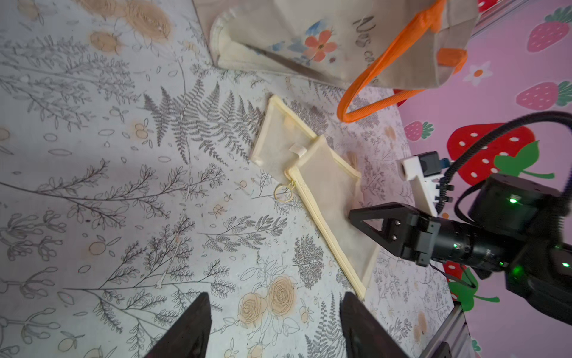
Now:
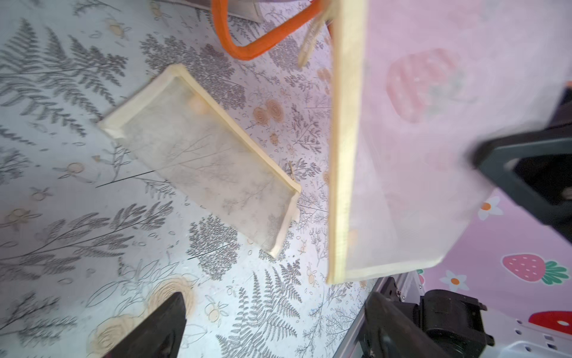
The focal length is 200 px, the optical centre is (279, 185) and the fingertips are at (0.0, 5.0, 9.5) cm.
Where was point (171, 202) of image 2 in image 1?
[286, 218]
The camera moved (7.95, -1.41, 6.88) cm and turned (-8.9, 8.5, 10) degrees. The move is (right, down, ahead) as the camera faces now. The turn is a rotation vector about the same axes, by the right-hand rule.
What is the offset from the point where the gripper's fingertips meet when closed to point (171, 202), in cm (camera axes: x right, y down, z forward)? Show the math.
Match in image 1: (286, 218)
Lens distortion: small
Without the rotation = (286, 218) rotated by (8.9, -8.5, -10) degrees = (259, 188)
Disparity in x = 259 − 171 = 88 px
Pixels from centre = 259 − 279 = -20 px
Depth = (focal length × move right − pixels from centre × move ahead) / disparity = (200 × 7.95 − (-20) × 6.88) / 88 = (1590 − (-137.6)) / 88 = 1727.6 / 88 = 19.6 cm
Right of the camera ≈ -10.6 cm
Down from the camera ≈ 1.5 cm
From the fingertips = (right, down, depth) − fingertips = (-10.6, 1.5, 19.6) − (0.0, 5.0, 9.5) = (-10.6, -3.5, 10.1) cm
Between the fingers? no
